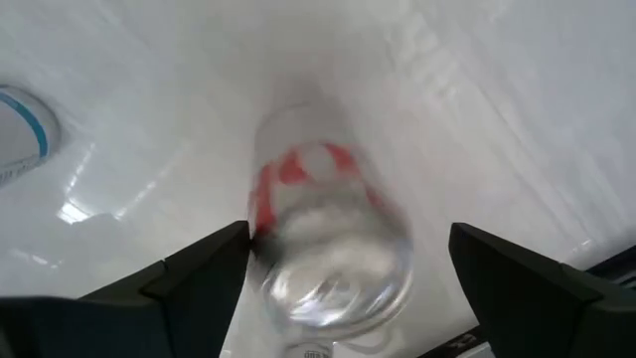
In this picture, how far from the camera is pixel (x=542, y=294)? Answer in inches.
2.7 in.
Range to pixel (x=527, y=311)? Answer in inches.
2.8 in.
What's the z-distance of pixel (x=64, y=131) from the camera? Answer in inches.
7.5 in.
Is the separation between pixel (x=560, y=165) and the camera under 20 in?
Yes.
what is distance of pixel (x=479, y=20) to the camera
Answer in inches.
6.4 in.
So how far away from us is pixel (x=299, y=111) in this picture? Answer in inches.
7.3 in.
